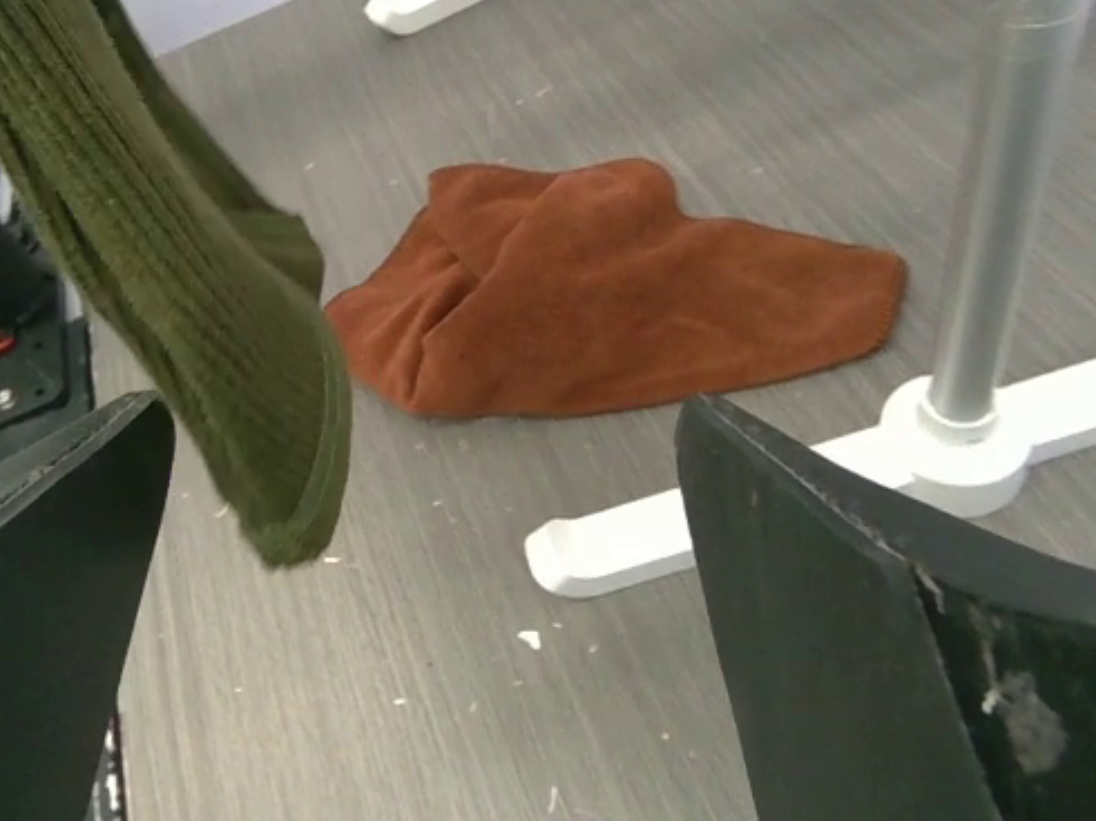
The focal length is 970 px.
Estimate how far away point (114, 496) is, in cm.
12.4
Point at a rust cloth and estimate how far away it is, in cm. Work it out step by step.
Pixel: (556, 302)
Endpoints: (339, 296), (904, 280)
Size in pixels = √((904 - 339)² + (296 - 280)²) = 565 px
True size ≈ 29.8 cm
Depth = focal length × true size / size in pixels = 970 × 29.8 / 565 = 51.2 cm
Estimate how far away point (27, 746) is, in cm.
9.8
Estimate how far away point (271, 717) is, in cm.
42.7
